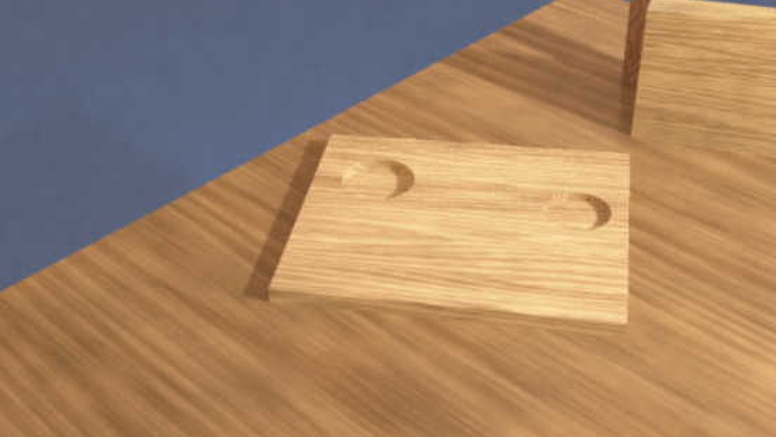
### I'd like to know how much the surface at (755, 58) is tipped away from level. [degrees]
90°.

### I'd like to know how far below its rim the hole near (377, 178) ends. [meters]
0.007 m.

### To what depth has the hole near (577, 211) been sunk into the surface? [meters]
0.006 m.

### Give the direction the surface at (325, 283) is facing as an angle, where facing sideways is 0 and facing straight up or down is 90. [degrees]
90°.

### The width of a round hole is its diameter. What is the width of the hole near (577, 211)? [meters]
0.039 m.

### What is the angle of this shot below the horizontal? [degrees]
35°.

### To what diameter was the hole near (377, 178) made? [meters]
0.045 m.

